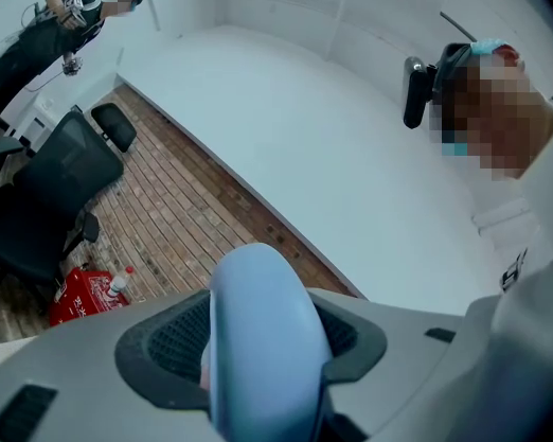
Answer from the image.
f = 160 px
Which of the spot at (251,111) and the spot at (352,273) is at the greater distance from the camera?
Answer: spot at (251,111)
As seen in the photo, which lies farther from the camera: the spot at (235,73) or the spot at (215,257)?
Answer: spot at (235,73)
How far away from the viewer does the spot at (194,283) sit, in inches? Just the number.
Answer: 28.8
